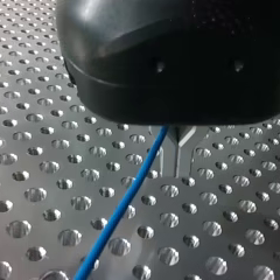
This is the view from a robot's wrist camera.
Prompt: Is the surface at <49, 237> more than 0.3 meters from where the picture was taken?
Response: No.

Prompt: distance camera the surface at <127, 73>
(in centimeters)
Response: It's 8.5 centimeters away.

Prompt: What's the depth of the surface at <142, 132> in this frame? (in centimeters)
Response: Its depth is about 21.4 centimeters.

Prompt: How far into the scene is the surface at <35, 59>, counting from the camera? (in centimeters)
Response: Depth: 27.2 centimeters.

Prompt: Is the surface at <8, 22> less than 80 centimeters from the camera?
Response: Yes.

